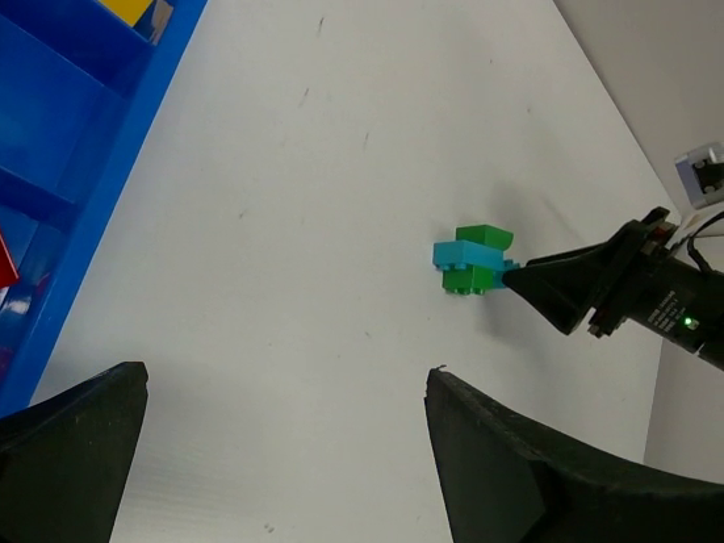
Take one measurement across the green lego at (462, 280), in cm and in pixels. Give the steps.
True size ≈ 4.3 cm
Endpoints: (443, 280), (493, 280)
Apparent size = 493 − 443 = 50 px
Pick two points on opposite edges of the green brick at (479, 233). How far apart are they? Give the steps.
True size ≈ 5.5 cm
Endpoints: (456, 228), (511, 241)
Apparent size = √((511 − 456)² + (241 − 228)²) = 57 px
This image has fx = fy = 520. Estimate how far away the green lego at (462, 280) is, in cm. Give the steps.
Depth = focal length × true size ÷ apparent size = 520 × 4.3 ÷ 50 = 44.7 cm
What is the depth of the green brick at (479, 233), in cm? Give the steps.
Depth = focal length × true size ÷ apparent size = 520 × 5.5 ÷ 57 = 50.2 cm
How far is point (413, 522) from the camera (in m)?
0.452
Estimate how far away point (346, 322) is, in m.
0.394
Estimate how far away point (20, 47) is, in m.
0.245
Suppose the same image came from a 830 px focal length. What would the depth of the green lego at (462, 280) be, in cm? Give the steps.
Depth = focal length × true size ÷ apparent size = 830 × 4.3 ÷ 50 = 71.4 cm
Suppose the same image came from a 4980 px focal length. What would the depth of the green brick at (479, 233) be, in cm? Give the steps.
Depth = focal length × true size ÷ apparent size = 4980 × 5.5 ÷ 57 = 480.5 cm
